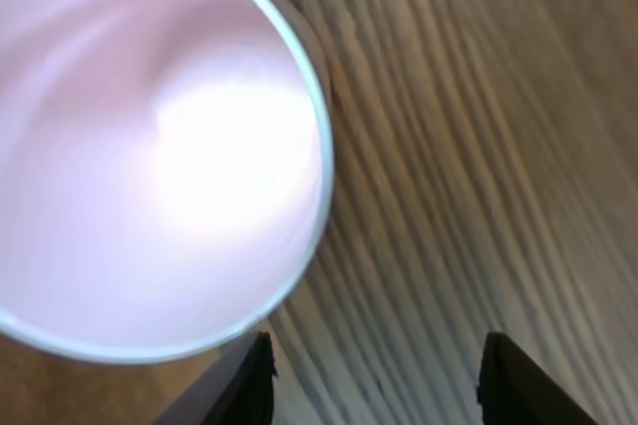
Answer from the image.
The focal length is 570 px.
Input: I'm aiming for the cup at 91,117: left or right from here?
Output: left
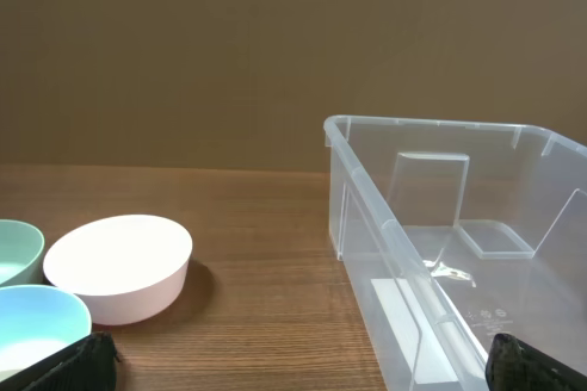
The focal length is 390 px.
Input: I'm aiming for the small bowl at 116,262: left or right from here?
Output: left
